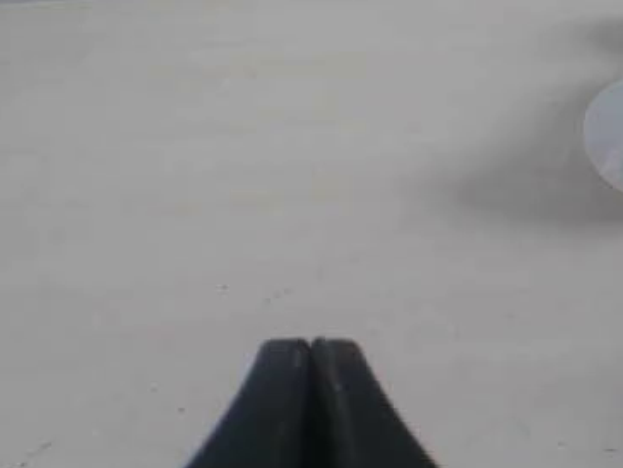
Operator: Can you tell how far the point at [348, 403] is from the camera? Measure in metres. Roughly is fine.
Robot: I'd say 0.10 m.
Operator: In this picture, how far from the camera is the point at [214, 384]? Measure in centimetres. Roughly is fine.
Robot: Depth: 35 cm.
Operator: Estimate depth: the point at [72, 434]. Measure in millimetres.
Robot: 331 mm.
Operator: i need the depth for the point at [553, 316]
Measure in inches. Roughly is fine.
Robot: Estimated at 14 in.
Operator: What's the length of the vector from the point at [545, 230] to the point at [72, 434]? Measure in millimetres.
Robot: Estimated: 229 mm.
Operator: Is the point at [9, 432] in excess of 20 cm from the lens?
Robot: Yes.
